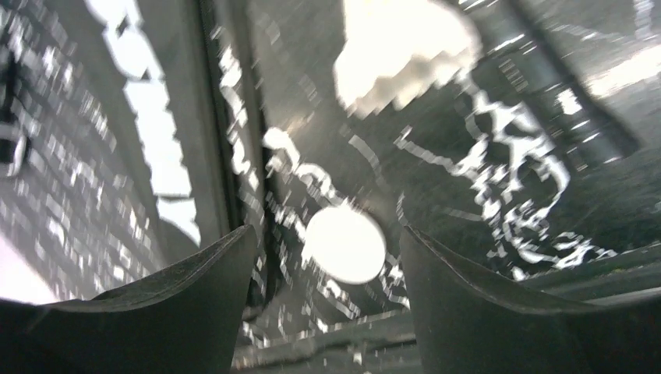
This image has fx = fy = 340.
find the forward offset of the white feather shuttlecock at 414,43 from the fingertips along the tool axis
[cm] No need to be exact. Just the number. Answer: 10
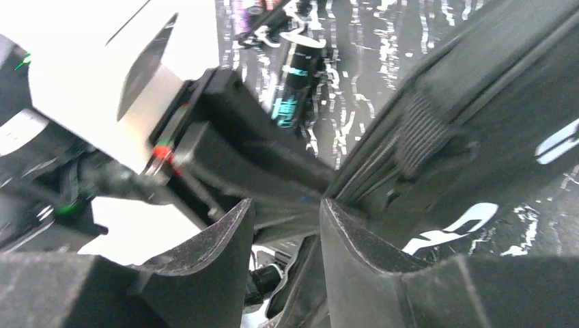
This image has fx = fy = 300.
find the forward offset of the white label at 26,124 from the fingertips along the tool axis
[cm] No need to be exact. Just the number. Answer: 3
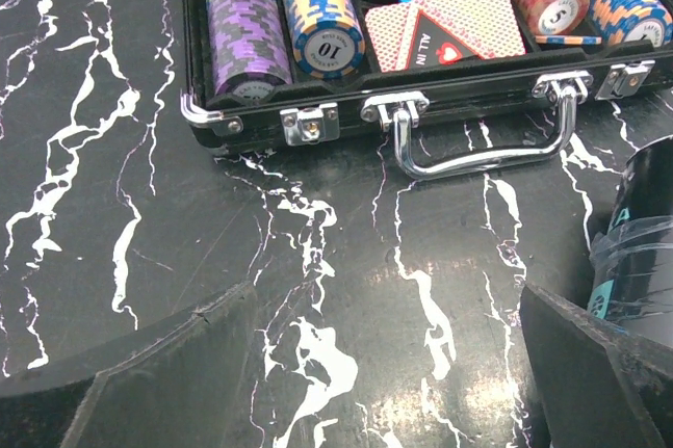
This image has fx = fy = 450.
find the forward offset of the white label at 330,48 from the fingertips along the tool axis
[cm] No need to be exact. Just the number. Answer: 16
